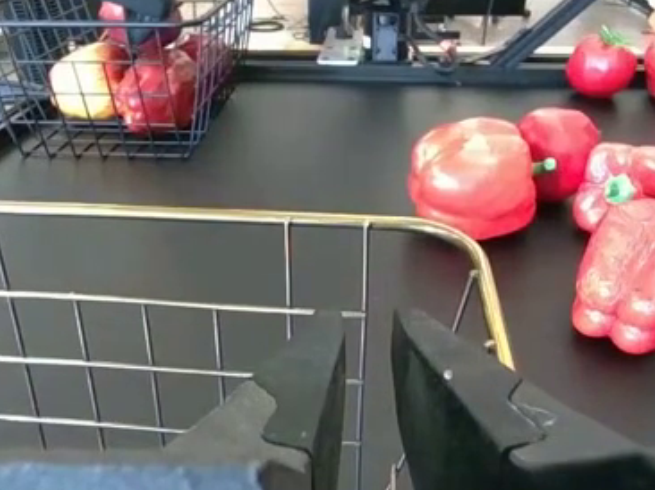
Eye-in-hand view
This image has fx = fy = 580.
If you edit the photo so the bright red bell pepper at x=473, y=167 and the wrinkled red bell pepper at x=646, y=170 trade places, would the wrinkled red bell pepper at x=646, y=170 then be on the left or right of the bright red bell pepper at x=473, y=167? Left.
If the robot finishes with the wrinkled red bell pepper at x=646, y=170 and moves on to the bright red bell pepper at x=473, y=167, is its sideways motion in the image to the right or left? Left.
